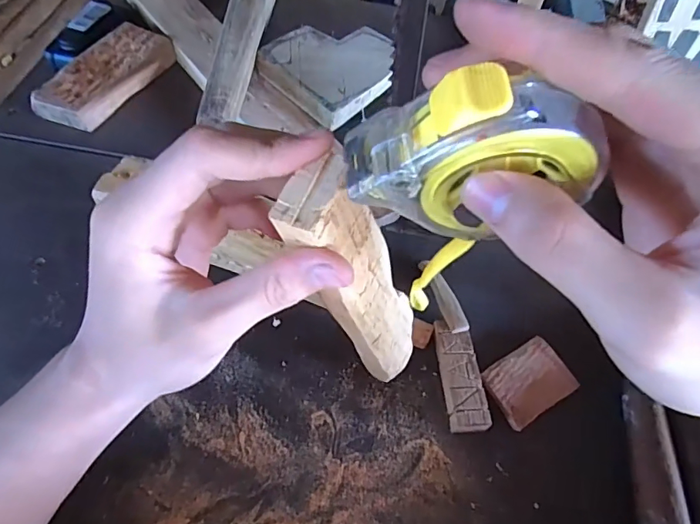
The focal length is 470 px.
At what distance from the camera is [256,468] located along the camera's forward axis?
0.967 feet

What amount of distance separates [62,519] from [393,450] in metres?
0.199

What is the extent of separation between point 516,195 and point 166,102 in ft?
1.552

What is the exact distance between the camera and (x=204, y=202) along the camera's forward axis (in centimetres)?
20.2

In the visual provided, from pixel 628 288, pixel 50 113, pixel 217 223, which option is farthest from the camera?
pixel 50 113

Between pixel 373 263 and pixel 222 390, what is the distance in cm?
16.8

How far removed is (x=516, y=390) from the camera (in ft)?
1.068

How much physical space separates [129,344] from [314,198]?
0.093 meters

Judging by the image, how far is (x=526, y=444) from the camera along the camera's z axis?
0.312m

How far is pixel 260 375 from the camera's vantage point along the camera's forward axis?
32.7cm

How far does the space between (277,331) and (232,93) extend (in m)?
0.195

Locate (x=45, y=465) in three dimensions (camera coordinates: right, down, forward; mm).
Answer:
(-131, 87, 202)

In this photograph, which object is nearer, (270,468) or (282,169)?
(282,169)

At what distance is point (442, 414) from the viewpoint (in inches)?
12.67

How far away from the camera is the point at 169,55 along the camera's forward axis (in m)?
0.478

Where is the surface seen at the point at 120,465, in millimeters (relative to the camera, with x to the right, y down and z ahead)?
(-142, 126, 291)

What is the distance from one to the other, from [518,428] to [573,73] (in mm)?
258

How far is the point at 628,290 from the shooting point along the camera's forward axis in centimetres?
11.9

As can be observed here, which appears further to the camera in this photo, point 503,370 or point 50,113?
point 50,113

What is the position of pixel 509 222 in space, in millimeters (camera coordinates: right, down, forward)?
(45, -11, 134)

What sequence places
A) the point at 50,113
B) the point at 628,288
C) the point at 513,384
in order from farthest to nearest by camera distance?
the point at 50,113, the point at 513,384, the point at 628,288

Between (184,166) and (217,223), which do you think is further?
(217,223)

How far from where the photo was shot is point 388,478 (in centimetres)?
29.8
